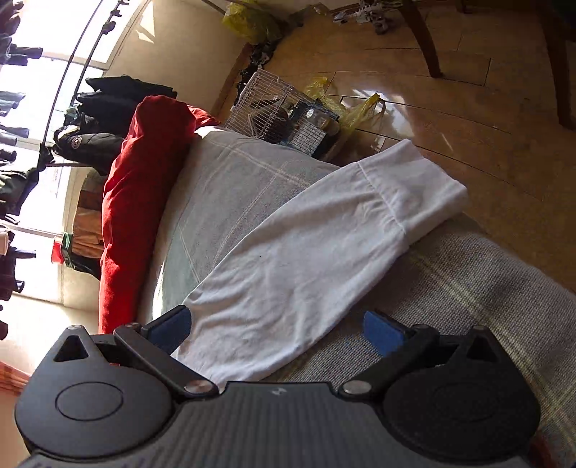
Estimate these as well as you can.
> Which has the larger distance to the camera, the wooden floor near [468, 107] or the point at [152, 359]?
the wooden floor near [468, 107]
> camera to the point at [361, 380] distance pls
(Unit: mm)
60 mm
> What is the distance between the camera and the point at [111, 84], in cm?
124.8 cm
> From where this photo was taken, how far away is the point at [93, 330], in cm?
215.5 cm
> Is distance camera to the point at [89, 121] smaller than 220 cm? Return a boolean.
true
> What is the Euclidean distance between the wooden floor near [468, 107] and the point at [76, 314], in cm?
332.1 cm
